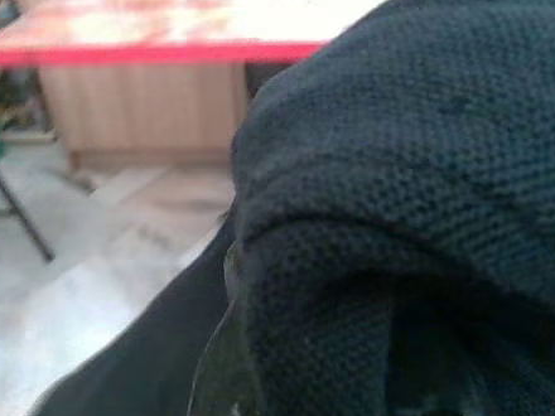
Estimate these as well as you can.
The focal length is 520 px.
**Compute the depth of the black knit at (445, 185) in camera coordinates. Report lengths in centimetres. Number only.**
5.4

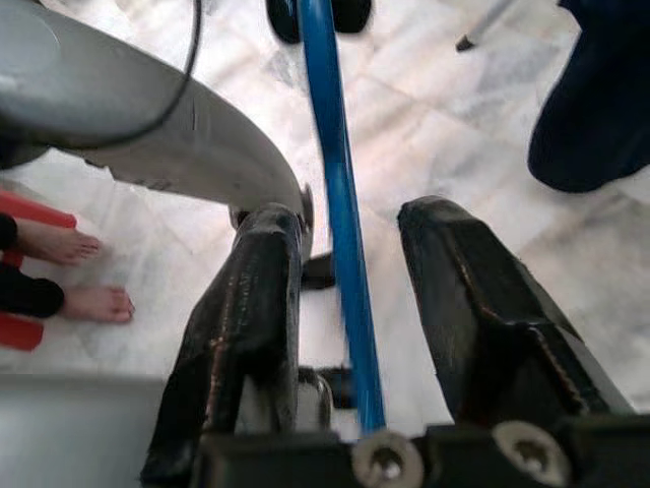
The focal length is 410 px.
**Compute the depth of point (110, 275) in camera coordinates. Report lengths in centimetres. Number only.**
100.1

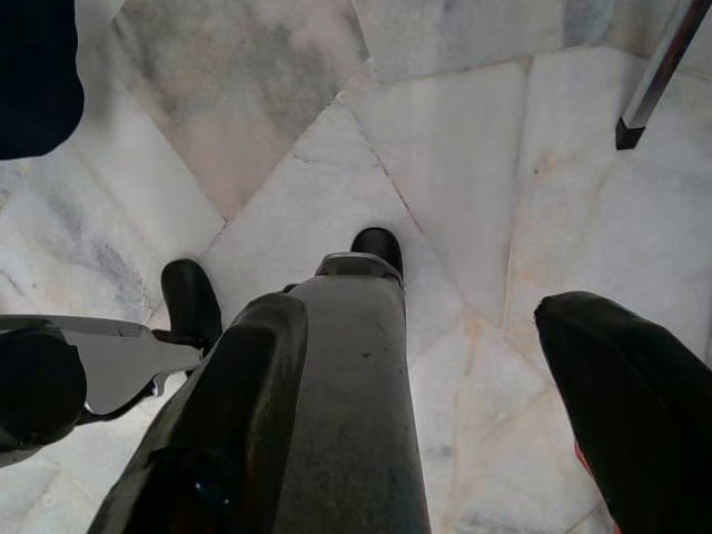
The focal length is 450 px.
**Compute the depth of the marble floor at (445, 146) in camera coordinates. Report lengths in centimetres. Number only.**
58.5

